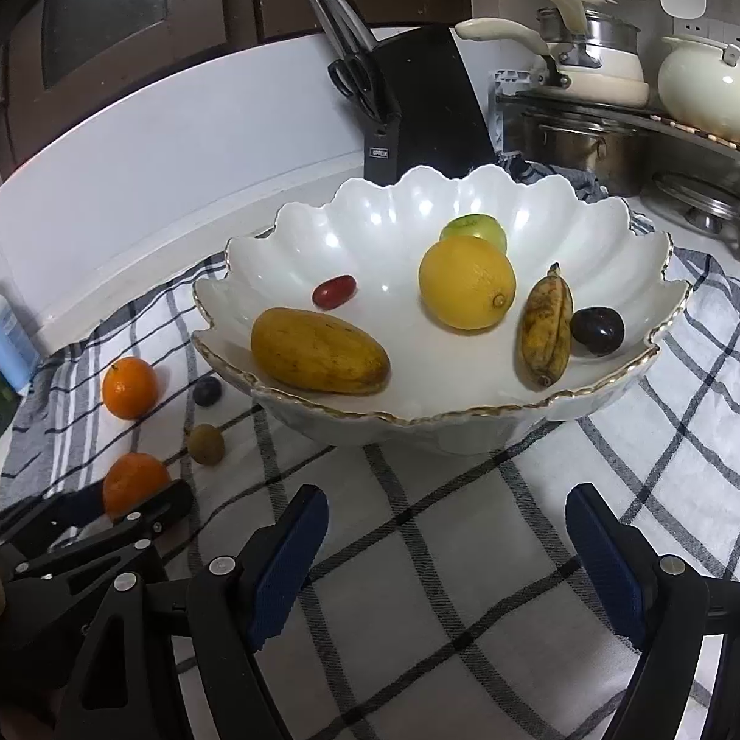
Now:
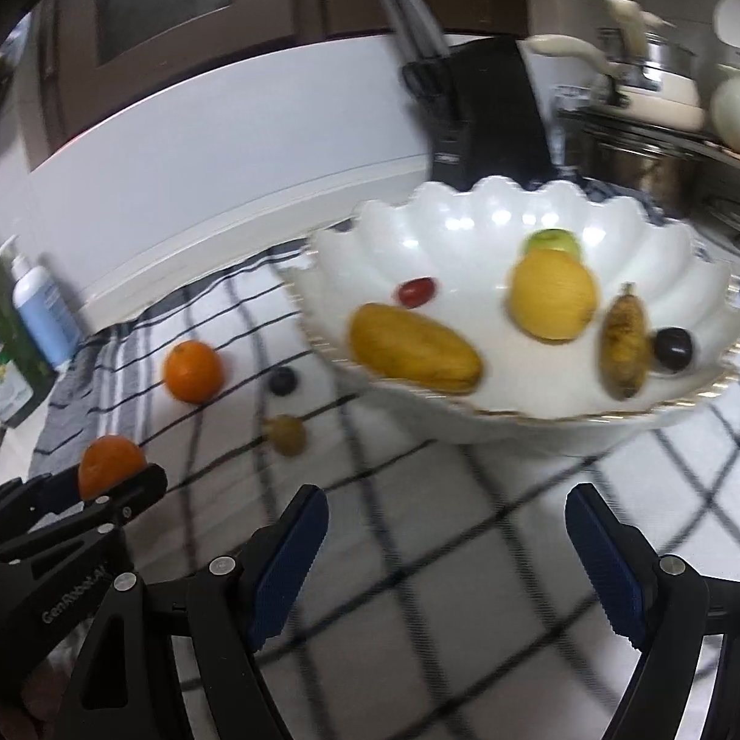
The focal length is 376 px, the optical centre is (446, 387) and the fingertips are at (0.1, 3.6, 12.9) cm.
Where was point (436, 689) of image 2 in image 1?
[342, 695]
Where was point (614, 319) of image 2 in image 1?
[534, 303]
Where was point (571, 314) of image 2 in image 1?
[484, 302]
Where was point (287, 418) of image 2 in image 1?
[206, 429]
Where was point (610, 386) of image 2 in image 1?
[524, 375]
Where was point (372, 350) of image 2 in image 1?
[274, 355]
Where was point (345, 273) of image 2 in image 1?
[264, 278]
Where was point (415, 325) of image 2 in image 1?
[312, 327]
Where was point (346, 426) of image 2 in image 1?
[259, 433]
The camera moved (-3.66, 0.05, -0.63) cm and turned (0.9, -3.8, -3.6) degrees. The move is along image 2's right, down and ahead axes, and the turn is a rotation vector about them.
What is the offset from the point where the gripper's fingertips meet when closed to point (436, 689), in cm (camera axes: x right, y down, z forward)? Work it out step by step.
Match in image 1: (342, 695)
Lens distortion: too large to triangulate
Depth by eye ≈ 11.0 cm
Right of the camera ≈ -0.4 cm
Down from the camera ≈ 11.6 cm
From the fingertips = (right, down, depth) − fingertips = (-0.4, 11.6, 11.0) − (0.1, 3.6, 12.9) = (-0.5, 8.0, -1.9) cm
Would closing now pinch that exact spot? no
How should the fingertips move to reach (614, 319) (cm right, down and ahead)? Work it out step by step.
Match in image 1: (534, 303)
Lens distortion: too large to triangulate
Depth by eye ≈ 20.7 cm
Right of the camera ≈ 10.1 cm
Down from the camera ≈ -4.0 cm
From the fingertips = (right, down, depth) − fingertips = (10.1, -4.0, 20.7) − (0.1, 3.6, 12.9) = (10.0, -7.6, 7.8) cm
Would closing now pinch that exact spot? no
